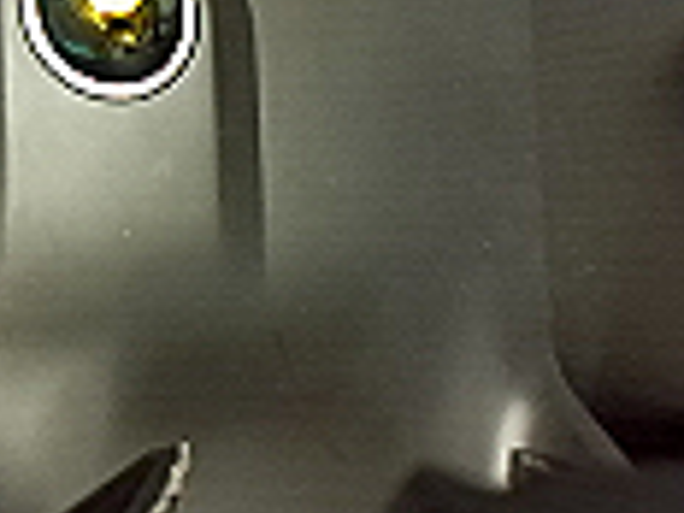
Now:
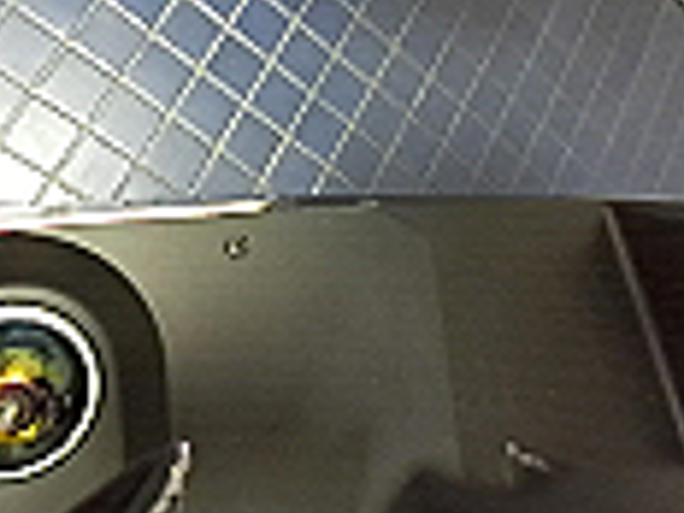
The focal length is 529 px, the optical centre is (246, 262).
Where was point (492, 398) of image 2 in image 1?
[566, 165]
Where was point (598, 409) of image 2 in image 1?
[674, 196]
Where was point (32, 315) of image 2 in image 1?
out of view
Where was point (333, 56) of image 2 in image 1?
out of view
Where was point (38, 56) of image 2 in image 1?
out of view
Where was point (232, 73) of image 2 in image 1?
out of view
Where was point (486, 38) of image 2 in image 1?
out of view
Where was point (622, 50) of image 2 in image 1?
out of view
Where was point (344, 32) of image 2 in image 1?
out of view
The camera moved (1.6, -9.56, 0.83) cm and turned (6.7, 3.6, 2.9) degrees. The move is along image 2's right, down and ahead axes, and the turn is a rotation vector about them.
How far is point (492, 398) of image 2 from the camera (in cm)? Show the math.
Match in image 1: (566, 165)
Lens distortion: small
With the camera's turn undone = (566, 165) rotated by (-6.7, -3.6, -2.9) degrees = (514, 216)
Shift in y = 216 - 398 = -182 px
Pixels from centre = 216 - 262 = -46 px
Depth = (focal length * move down - pixels from centre * move ahead) / shift = (529 * (-9.56) - (-46) * 0.83) / (-182) = (-5057.24 - (-38.18)) / (-182) = -5019.06 / (-182) = 27.6 cm
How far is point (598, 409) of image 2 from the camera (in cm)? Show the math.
Match in image 1: (674, 196)
Lens distortion: small
With the camera's turn undone = (674, 196) rotated by (-6.7, -3.6, -2.9) degrees = (616, 240)
Shift in y = 240 - 409 = -169 px
Pixels from centre = 240 - 262 = -22 px
Depth = (focal length * move down - pixels from centre * move ahead) / shift = (529 * (-9.56) - (-22) * 0.83) / (-169) = (-5057.24 - (-18.26)) / (-169) = -5038.98 / (-169) = 29.8 cm
